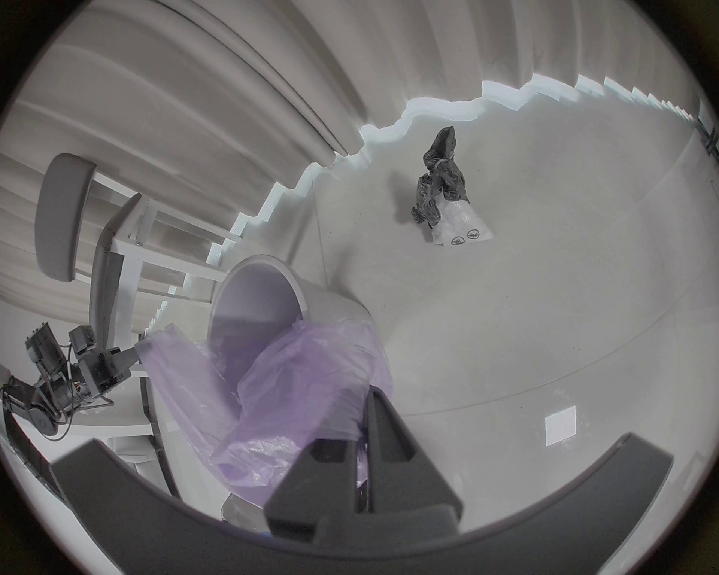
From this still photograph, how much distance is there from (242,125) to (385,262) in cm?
51.6

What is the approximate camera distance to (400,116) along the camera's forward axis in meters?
0.42

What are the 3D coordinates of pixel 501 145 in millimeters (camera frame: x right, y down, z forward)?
(340, -338, 329)

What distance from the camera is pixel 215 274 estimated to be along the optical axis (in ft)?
1.22

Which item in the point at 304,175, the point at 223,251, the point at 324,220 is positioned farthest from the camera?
the point at 223,251

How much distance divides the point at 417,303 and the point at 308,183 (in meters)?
0.53

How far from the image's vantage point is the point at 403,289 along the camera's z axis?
0.38 meters

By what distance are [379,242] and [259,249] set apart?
45.9 centimetres

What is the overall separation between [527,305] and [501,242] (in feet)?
0.41

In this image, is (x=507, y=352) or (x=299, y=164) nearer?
(x=507, y=352)

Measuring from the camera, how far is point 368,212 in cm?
45.9

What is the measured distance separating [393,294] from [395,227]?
0.15 meters

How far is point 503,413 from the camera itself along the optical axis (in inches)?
9.87

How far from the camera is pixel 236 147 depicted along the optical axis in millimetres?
391

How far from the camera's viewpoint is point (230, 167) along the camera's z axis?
0.49m

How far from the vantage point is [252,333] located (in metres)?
0.32

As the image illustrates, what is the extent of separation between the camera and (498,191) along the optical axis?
32.3 centimetres

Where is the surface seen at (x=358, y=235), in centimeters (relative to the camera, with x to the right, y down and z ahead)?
(-0.2, -12.6, 45.7)

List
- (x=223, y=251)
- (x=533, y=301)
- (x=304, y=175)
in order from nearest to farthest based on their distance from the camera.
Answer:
(x=533, y=301), (x=304, y=175), (x=223, y=251)

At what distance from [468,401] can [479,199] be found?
393 mm

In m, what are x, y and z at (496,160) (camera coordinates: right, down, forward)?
(0.312, -0.291, 0.333)

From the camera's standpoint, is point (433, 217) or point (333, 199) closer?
point (433, 217)

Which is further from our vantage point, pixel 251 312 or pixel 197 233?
pixel 197 233
